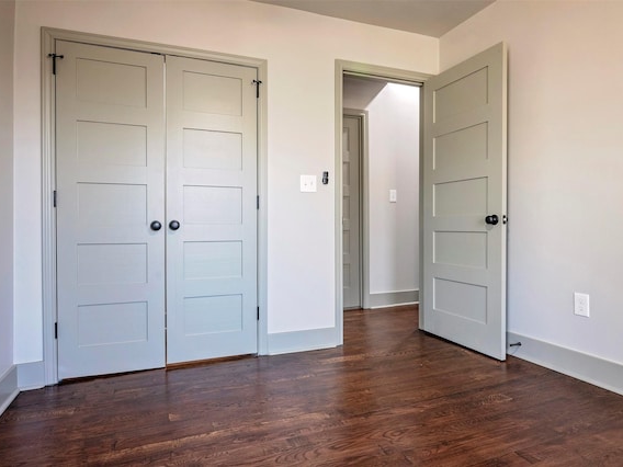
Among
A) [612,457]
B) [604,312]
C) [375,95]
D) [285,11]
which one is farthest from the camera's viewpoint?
[375,95]

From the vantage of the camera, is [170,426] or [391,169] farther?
[391,169]

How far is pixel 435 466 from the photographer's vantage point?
140 centimetres

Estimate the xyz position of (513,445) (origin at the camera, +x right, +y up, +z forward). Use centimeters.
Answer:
(79, -83, 153)

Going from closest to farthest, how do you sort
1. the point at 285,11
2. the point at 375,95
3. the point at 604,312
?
the point at 604,312 → the point at 285,11 → the point at 375,95

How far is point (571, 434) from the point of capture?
5.28 ft

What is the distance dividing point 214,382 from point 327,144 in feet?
5.61

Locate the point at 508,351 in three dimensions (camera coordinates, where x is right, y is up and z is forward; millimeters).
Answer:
(1301, -779, 2578)

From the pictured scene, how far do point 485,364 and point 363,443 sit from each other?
1243 mm

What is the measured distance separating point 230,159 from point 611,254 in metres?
2.21

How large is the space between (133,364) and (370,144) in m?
2.95

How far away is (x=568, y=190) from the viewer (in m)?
2.21

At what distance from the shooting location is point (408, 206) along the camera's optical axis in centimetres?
426

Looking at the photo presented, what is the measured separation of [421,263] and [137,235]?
215cm

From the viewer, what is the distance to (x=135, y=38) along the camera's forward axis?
2.29m

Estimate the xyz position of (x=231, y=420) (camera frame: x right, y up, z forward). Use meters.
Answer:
(-0.36, -0.84, 1.74)

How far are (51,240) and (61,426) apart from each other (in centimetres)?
99

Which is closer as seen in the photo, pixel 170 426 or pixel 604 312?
pixel 170 426

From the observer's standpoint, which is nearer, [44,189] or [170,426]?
[170,426]

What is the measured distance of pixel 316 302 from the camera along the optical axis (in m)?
2.75

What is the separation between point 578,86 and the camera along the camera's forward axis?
2.15 m

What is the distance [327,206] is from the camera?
9.08 ft

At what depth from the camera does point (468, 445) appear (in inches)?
60.0
